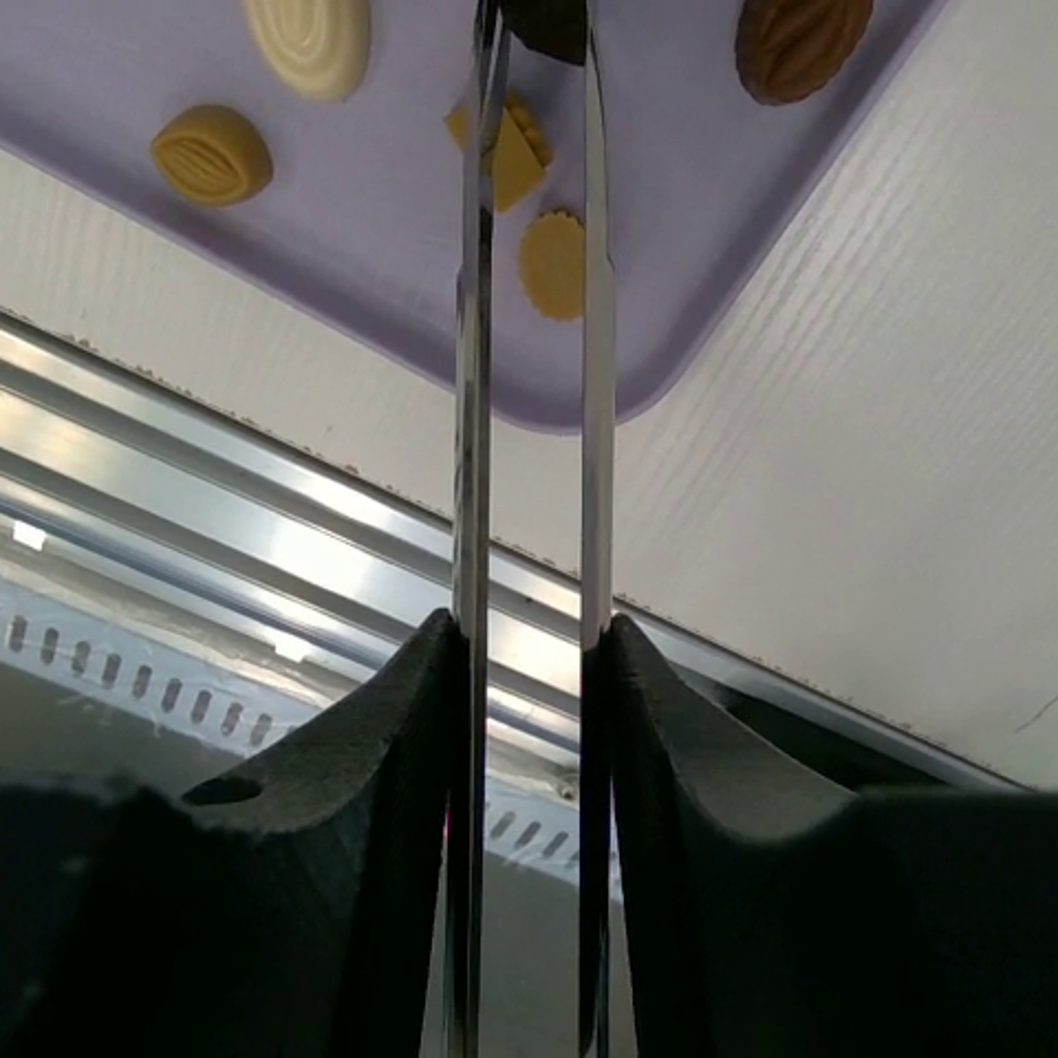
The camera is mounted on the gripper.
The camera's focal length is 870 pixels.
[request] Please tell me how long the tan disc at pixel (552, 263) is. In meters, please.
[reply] I'd guess 0.025 m.
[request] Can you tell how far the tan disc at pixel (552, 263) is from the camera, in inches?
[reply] Approximately 8.0 in.
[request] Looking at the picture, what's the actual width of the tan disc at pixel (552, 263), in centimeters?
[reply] 1.5 cm
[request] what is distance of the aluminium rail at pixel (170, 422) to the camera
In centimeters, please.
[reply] Estimated at 25.2 cm.
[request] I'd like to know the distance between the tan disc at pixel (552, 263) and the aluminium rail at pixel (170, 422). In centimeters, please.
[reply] It's about 12.5 cm.
